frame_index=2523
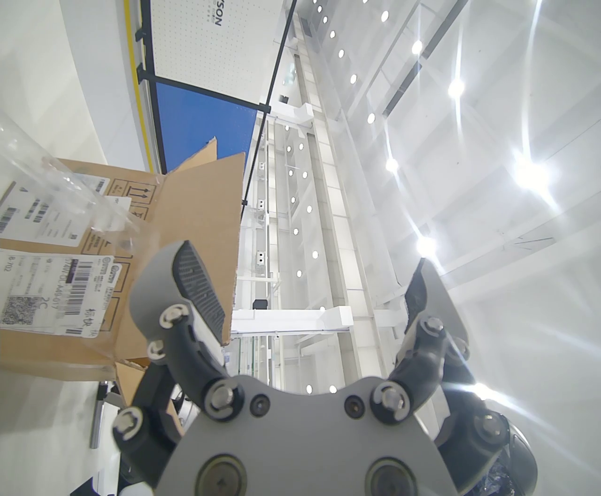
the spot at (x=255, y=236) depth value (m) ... 7.02
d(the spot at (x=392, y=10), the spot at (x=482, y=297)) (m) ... 6.21
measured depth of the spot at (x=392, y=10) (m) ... 4.56
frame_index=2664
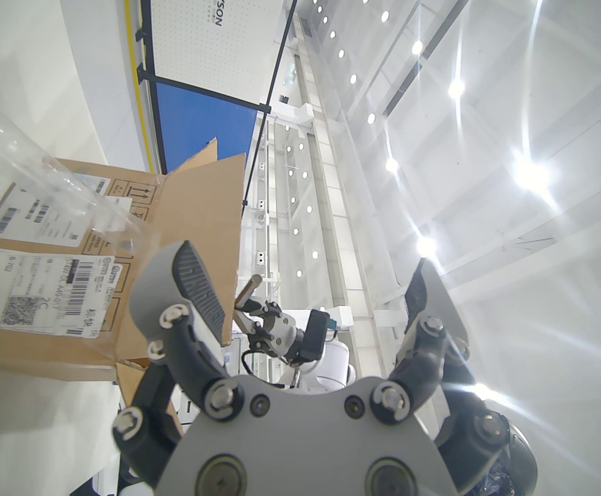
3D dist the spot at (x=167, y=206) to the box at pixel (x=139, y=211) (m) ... 0.03
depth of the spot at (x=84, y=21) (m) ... 1.03
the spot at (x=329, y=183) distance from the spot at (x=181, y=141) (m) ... 4.32
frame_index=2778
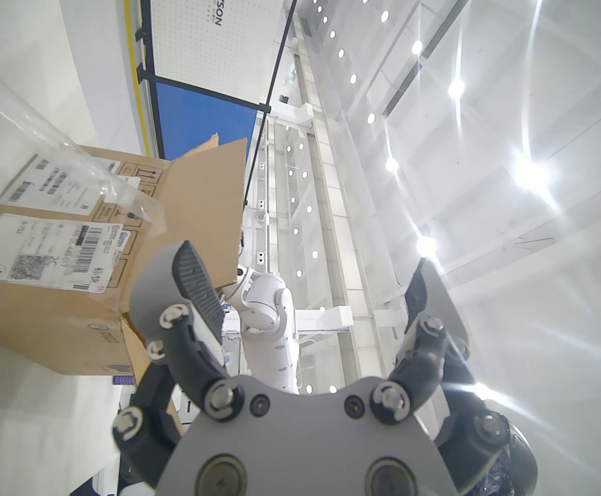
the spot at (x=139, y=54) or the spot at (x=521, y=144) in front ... spot at (x=139, y=54)
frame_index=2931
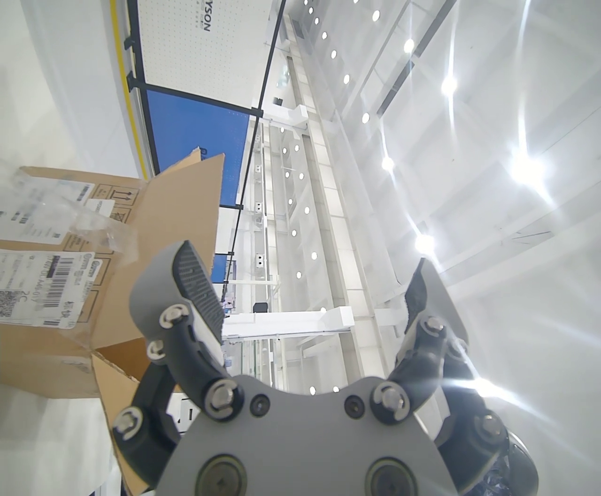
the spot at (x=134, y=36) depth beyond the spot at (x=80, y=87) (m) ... 0.37
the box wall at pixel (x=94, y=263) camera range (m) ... 0.22
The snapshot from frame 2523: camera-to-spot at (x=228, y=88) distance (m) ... 1.99
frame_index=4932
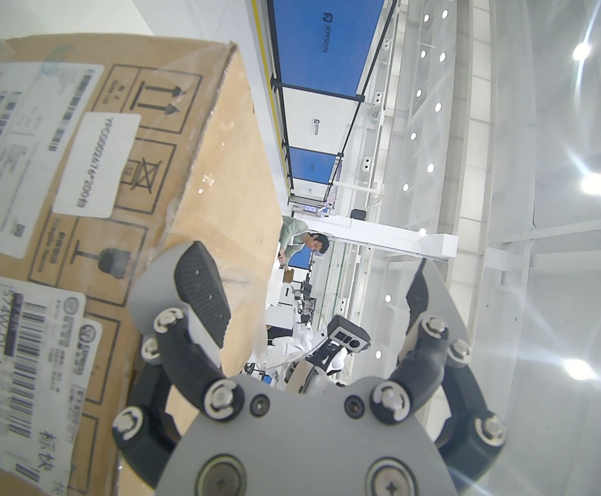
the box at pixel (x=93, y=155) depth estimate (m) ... 0.09
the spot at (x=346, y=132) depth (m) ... 3.30
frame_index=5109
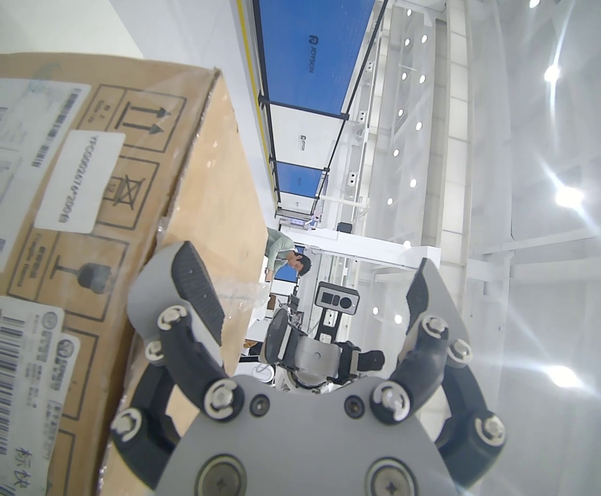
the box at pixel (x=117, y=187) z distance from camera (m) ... 0.09
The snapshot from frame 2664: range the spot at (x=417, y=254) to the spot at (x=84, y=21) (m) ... 4.91
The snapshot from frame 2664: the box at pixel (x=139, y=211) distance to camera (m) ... 0.26
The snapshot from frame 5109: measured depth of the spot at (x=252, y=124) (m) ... 2.80
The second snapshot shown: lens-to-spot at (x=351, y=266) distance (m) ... 5.46
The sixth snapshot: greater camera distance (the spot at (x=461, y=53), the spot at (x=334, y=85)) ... spot at (x=461, y=53)
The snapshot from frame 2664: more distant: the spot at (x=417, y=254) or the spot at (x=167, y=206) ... spot at (x=417, y=254)
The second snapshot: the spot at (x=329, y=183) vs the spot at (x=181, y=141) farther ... spot at (x=329, y=183)
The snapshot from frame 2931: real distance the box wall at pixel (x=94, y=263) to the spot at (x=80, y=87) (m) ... 1.80
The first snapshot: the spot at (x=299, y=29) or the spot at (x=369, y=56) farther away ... spot at (x=299, y=29)
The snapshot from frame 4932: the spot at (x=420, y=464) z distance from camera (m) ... 0.05
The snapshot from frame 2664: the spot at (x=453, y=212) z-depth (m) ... 3.83
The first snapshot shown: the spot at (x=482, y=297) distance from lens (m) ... 3.39
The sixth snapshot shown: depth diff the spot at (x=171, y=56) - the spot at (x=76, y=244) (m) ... 1.05
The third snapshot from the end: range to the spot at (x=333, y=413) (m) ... 0.06
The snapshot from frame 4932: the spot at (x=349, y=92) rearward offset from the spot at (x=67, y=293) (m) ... 2.50
